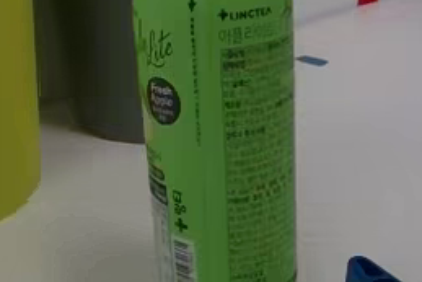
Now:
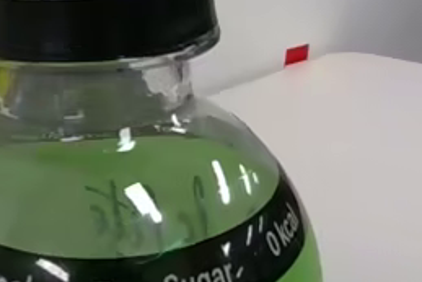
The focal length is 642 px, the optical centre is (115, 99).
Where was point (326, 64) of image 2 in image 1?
[394, 4]
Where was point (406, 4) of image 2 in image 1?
out of view
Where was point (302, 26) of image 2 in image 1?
out of view
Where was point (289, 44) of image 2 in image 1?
out of view
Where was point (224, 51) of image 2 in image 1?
out of view
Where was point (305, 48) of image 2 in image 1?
out of view
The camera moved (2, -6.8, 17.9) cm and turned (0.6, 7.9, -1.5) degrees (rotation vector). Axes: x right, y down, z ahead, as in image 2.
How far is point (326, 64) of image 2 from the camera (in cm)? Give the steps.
In image 1: (394, 4)
Lens distortion: small
Corrected for the turn = (394, 4) rotated by (-0.6, -7.9, 1.5) degrees = (296, 21)
Parallax in y = 21 - 64 = -43 px
Pixels from centre = 21 - 99 = -78 px
Depth = (focal length × move down - pixels from centre × move ahead) / parallax = (642 × (-6.8) - (-78) × 17.9) / (-43) = (-4365.6 - (-1396.2)) / (-43) = -2969.4 / (-43) = 69.1 cm
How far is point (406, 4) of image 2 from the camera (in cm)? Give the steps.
In image 1: out of view, so can't triangulate
Depth ≈ 78.1 cm
